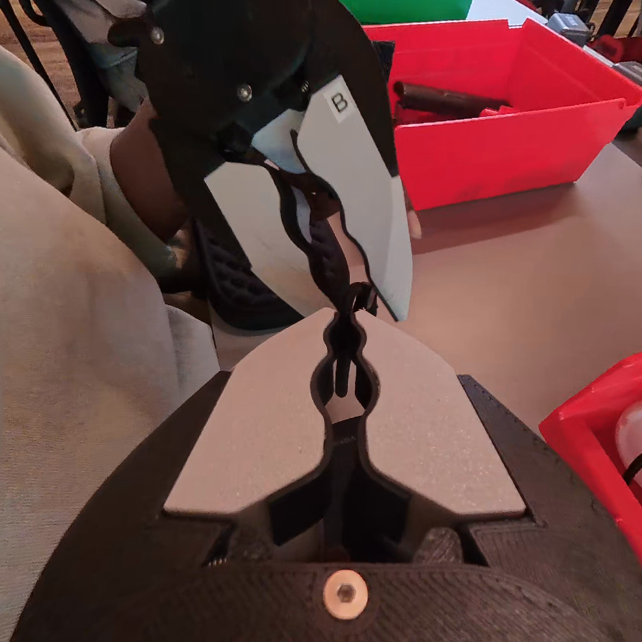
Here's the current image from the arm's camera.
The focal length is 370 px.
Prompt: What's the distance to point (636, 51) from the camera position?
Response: 192cm

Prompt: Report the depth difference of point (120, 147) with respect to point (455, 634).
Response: 24cm

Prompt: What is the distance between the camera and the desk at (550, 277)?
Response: 35cm

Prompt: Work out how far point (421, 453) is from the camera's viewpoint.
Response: 7cm

